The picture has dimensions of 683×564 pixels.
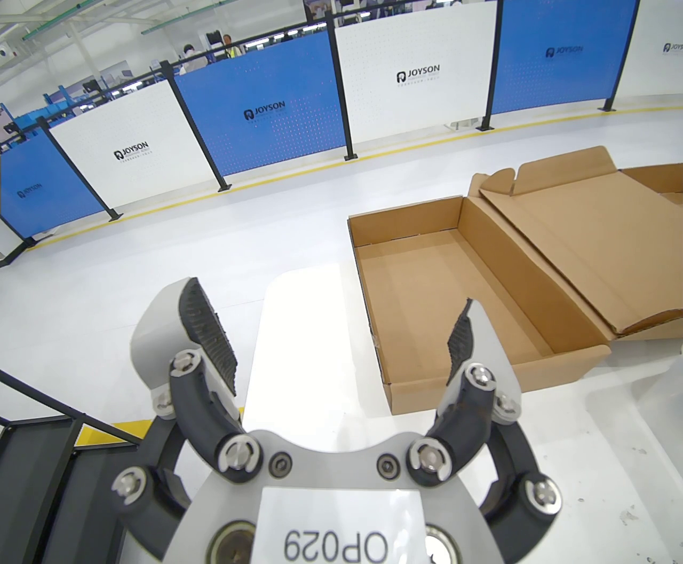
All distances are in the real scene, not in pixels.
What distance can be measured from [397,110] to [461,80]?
62.6 cm

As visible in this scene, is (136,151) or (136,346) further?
(136,151)

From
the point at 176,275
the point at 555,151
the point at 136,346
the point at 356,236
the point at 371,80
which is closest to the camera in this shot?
the point at 136,346

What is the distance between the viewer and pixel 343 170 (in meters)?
2.485

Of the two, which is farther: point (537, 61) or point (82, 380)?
point (537, 61)

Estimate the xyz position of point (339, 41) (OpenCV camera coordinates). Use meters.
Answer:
(0.064, -2.087, 2.057)

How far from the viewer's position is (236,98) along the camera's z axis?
7.580 feet

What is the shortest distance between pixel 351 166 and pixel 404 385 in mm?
2639

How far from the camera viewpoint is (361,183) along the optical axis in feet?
7.294

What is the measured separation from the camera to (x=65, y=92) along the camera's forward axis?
2.889m

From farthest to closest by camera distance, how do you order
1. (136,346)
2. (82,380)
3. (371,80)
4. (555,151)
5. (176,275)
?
1. (371,80)
2. (555,151)
3. (176,275)
4. (82,380)
5. (136,346)

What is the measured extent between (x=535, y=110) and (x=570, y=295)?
358.4 cm

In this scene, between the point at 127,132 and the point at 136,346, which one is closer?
the point at 136,346

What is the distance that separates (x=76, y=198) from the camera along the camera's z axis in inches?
102.05

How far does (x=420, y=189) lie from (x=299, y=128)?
1449 mm

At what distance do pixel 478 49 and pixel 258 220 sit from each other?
2468 millimetres

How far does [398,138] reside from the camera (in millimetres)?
2712

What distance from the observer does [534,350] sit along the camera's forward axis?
295 mm

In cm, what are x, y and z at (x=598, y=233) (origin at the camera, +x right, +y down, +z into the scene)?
(38.4, -7.9, 34.3)

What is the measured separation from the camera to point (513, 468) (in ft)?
0.226

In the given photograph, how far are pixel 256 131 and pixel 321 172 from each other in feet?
2.560

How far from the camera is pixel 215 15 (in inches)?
116.90

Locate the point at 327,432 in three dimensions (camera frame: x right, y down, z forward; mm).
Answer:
(-4, 156, 274)
